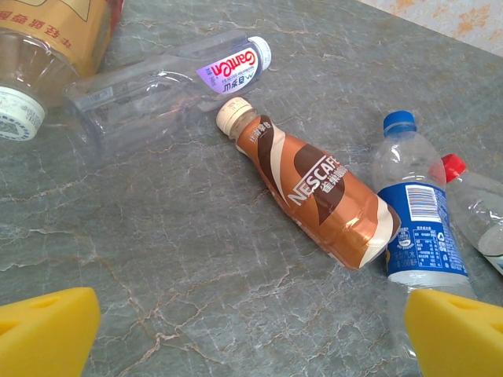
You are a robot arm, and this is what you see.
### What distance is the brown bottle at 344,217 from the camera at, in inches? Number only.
8.3

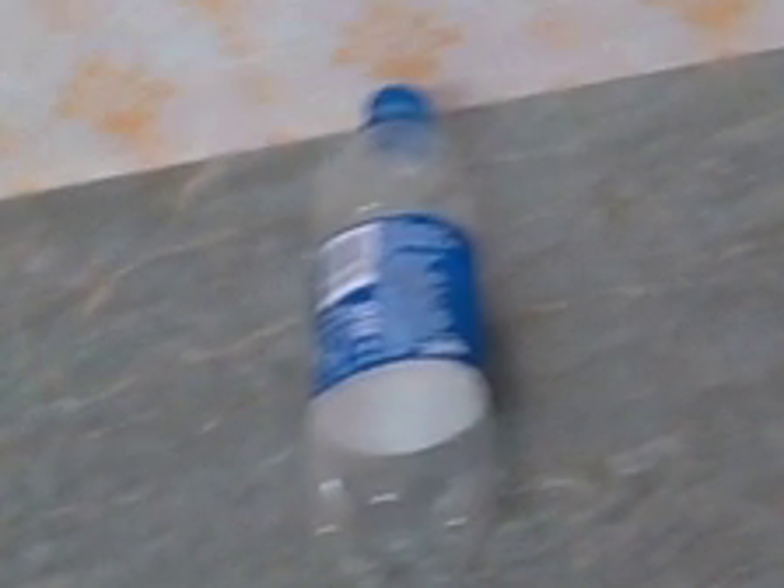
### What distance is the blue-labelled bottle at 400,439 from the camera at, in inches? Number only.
18.5

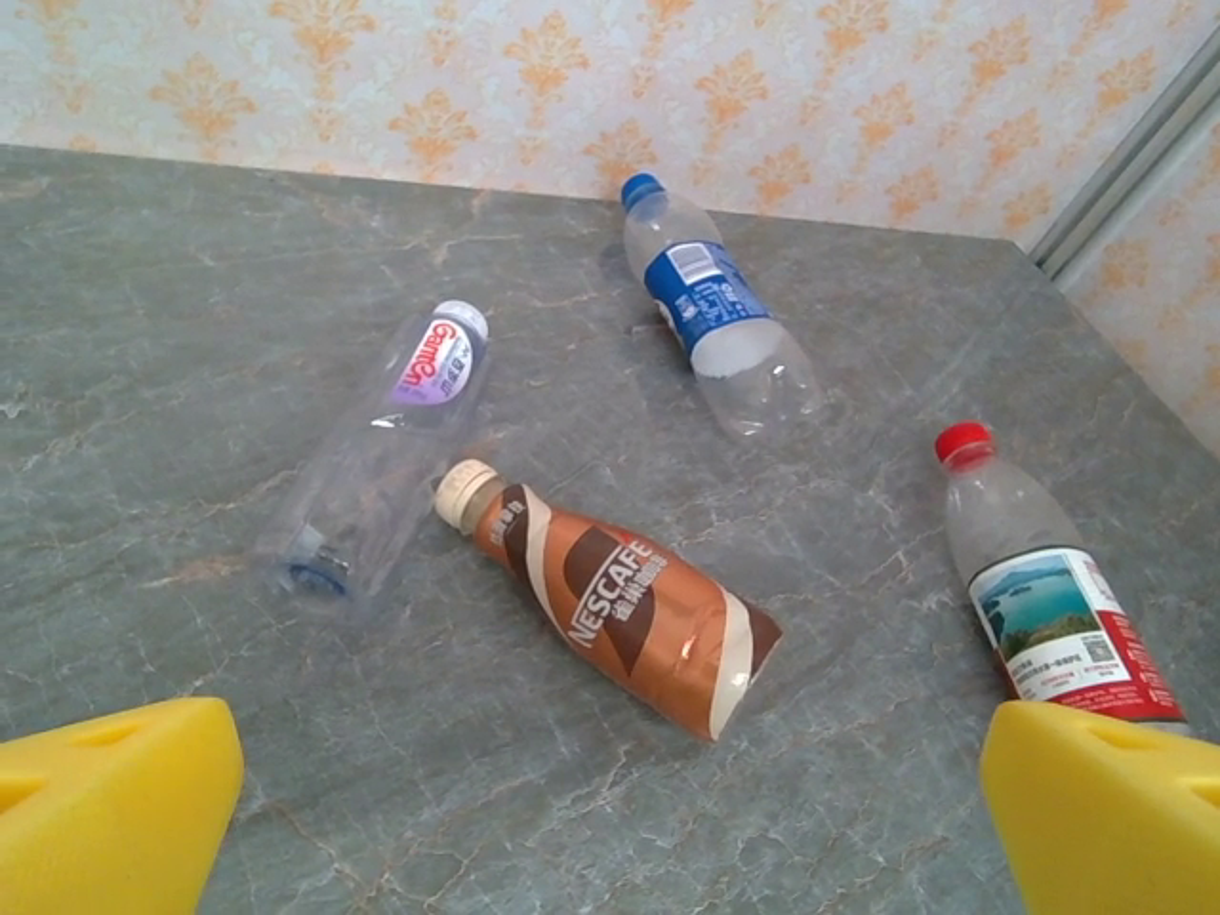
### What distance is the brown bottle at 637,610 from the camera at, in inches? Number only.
11.7

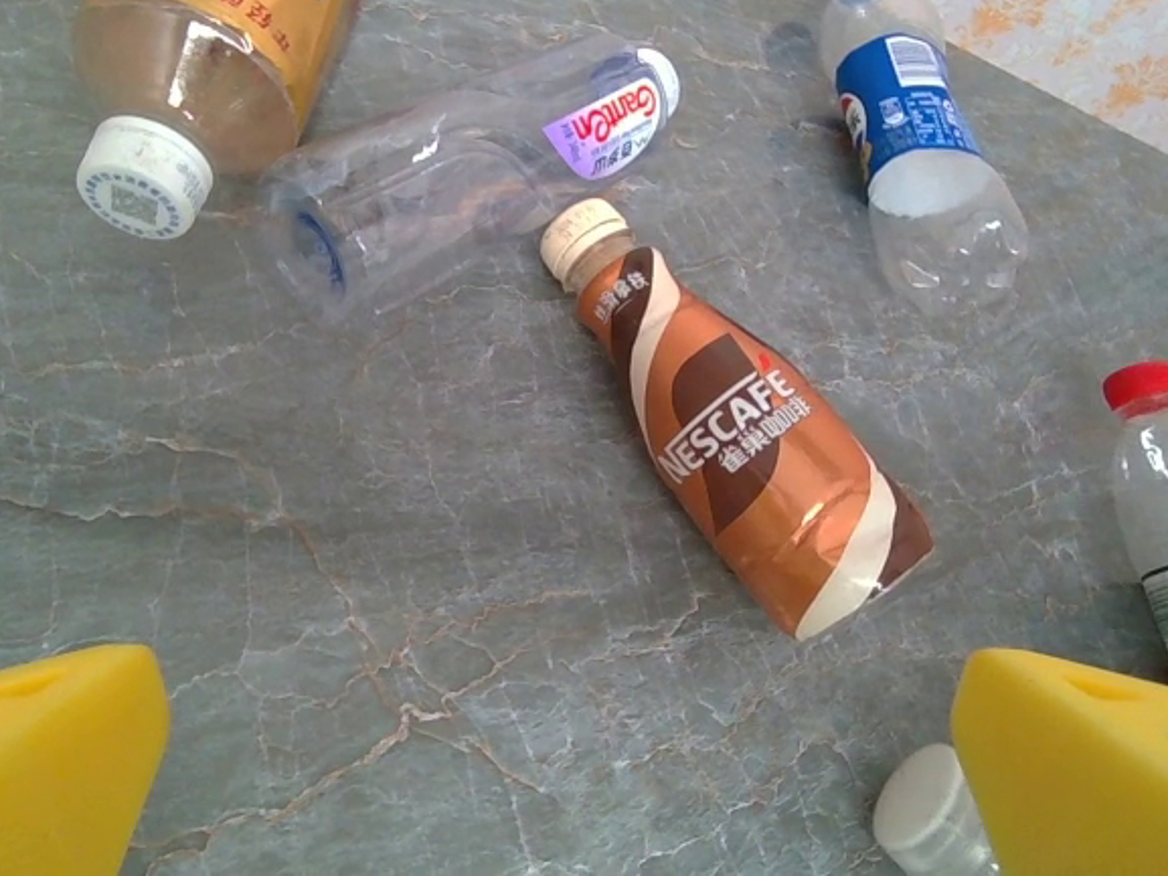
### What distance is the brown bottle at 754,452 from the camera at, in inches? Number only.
9.7

